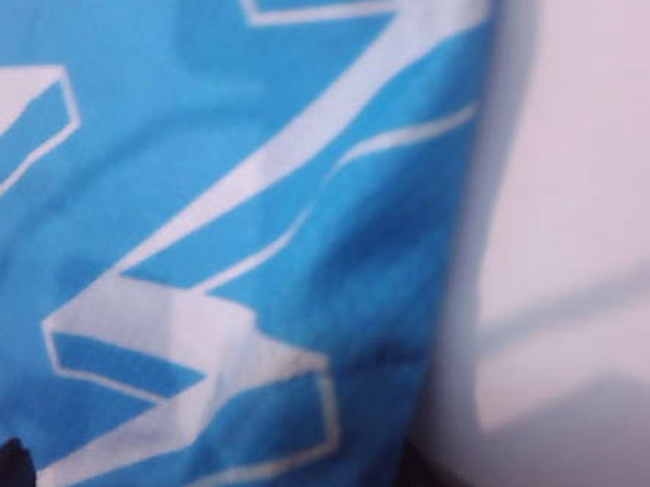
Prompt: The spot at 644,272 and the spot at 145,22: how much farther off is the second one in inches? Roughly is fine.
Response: 1 in

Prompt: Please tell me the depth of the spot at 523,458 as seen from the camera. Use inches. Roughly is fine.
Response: 4 in

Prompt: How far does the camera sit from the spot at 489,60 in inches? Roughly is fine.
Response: 4 in

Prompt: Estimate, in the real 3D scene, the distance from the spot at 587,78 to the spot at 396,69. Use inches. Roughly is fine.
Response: 1 in

